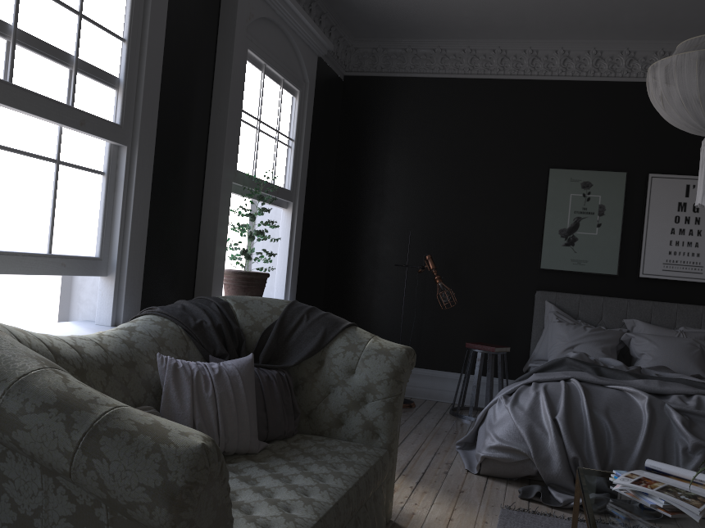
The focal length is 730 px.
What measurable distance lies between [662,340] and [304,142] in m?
3.79

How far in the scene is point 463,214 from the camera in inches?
310

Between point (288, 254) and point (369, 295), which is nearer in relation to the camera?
point (288, 254)

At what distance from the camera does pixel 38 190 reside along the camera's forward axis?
3409 mm

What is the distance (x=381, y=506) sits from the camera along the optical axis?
3.65 meters

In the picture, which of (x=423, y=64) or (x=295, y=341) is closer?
(x=295, y=341)

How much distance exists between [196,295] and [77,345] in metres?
2.20

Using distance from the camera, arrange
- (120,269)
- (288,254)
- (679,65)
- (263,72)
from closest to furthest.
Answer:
(679,65) → (120,269) → (263,72) → (288,254)

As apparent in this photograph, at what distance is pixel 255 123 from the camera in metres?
5.71

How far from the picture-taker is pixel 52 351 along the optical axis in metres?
2.65

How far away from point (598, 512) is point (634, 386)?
2.79 m

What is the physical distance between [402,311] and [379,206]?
3.91ft

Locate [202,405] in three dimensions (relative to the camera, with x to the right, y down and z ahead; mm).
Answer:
(-662, 628, 3205)

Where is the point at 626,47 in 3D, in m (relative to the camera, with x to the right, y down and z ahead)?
(2.78, -2.20, 7.43)

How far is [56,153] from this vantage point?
3.51 meters

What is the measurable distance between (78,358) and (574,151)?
20.0ft

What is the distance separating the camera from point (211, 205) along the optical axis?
5.10 metres

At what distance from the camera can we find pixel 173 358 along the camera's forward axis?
3245 mm

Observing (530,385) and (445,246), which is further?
(445,246)

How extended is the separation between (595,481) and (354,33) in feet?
20.1

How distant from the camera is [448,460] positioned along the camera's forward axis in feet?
17.6

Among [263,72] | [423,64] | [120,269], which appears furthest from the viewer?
[423,64]

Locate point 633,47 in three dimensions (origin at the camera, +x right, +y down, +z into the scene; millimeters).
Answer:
(2847, -2194, 7426)
